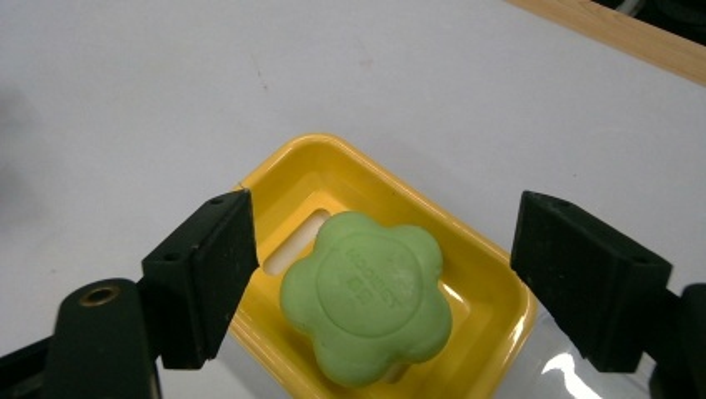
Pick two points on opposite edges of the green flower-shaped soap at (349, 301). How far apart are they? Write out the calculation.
Real span ≈ 6.0 cm
Edges: (294, 327), (441, 260)
Apparent span = √((441 - 294)² + (327 - 260)²) = 162 px
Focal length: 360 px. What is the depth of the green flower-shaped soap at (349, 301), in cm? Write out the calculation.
Depth = focal length · real span / apparent span = 360 · 6.0 / 162 = 13.3 cm
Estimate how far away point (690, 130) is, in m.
0.219
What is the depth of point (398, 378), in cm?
14.9
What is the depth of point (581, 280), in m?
0.072
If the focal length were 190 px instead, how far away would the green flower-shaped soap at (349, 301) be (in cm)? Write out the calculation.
Depth = focal length · real span / apparent span = 190 · 6.0 / 162 = 7.0 cm
